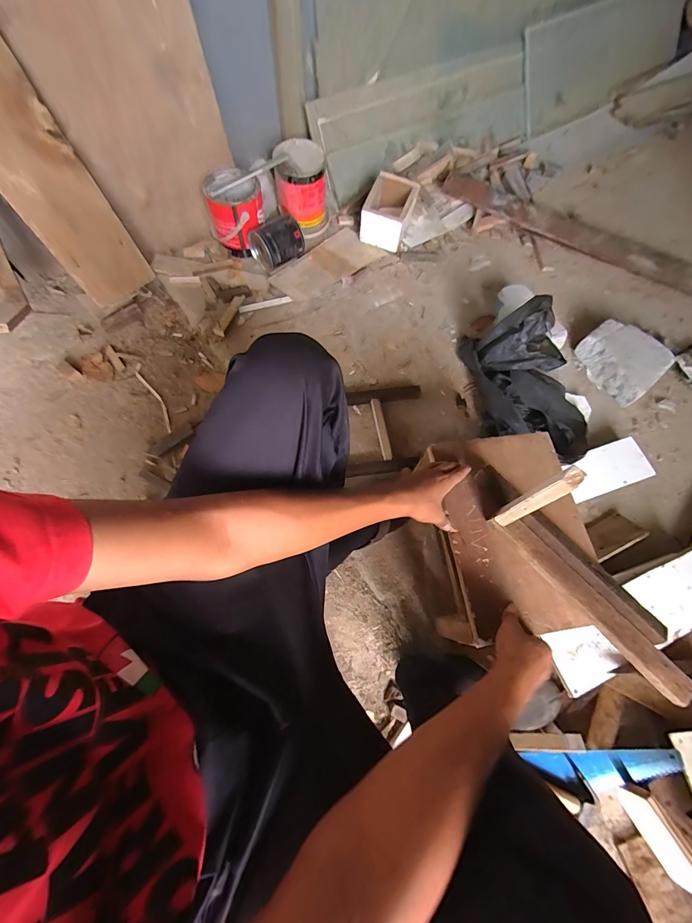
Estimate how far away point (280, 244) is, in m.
0.951
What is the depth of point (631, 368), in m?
0.905
